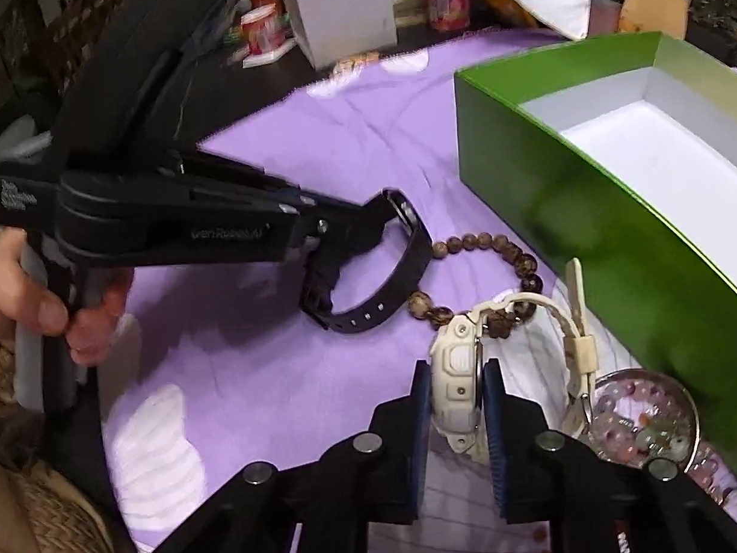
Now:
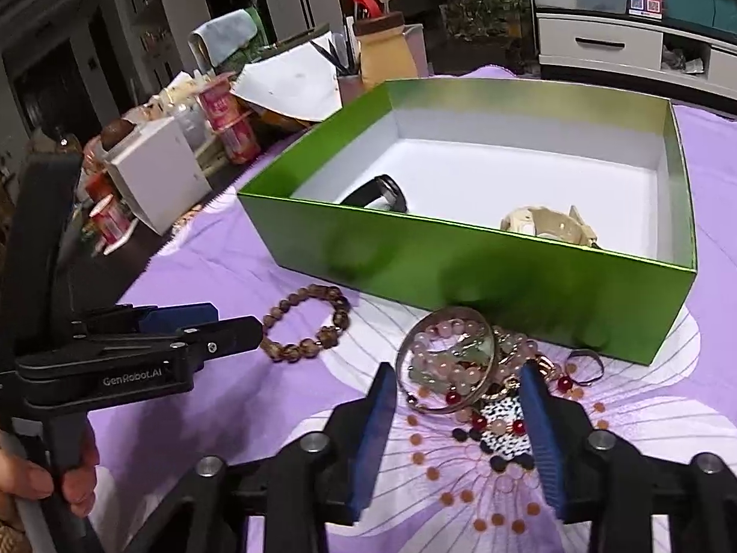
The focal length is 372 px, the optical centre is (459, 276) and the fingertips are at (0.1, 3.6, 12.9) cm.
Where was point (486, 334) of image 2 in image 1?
[684, 430]
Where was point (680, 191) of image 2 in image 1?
out of view
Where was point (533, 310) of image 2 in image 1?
[729, 423]
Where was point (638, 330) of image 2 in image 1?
out of view
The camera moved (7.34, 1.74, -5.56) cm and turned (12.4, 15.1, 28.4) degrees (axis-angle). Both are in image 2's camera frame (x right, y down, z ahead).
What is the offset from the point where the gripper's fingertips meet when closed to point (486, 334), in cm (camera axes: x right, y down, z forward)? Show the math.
In image 1: (684, 430)
Lens distortion: too large to triangulate
Depth ≈ 19.0 cm
Right of the camera = (x - centre x) * depth / focal length = (486 - 459) * 19.0 / 372 = 1.4 cm
Down from the camera = (y - centre y) * depth / focal length = (334 - 276) * 19.0 / 372 = 3.0 cm
Offset = (right, down, depth) - fingertips = (1.4, 3.0, 19.0) - (0.1, 3.6, 12.9) = (1.3, -0.6, 6.1) cm
Between the fingers? no
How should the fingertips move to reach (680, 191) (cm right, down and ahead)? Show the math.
In image 1: out of view, so can't triangulate
Depth ≈ 17.3 cm
Right of the camera ≈ 12.1 cm
Down from the camera ≈ -4.7 cm
Offset = (right, down, depth) - fingertips = (12.1, -4.7, 17.3) - (0.1, 3.6, 12.9) = (12.0, -8.3, 4.4) cm
Between the fingers? no
